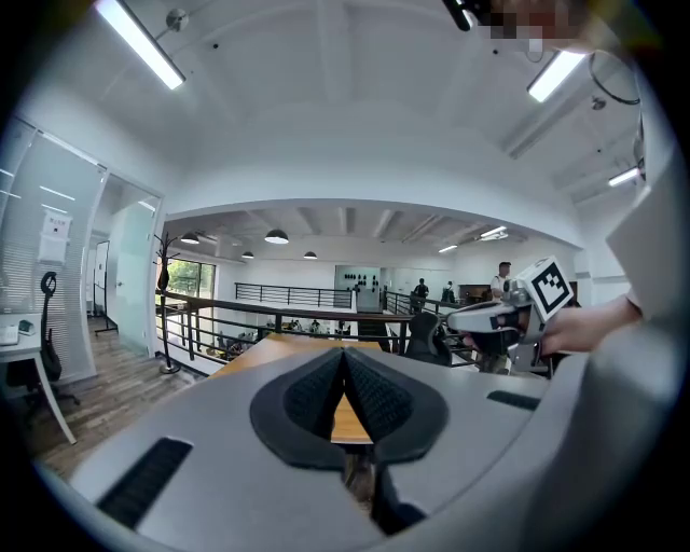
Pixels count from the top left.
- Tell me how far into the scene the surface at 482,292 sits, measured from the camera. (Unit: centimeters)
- 530.6 cm
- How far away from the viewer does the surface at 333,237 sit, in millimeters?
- 7713 mm
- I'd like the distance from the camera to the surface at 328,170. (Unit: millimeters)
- 1630 mm
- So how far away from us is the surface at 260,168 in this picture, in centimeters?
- 166.4 cm
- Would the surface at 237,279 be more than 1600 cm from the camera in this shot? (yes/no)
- No
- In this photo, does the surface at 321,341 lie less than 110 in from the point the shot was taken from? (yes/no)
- Yes
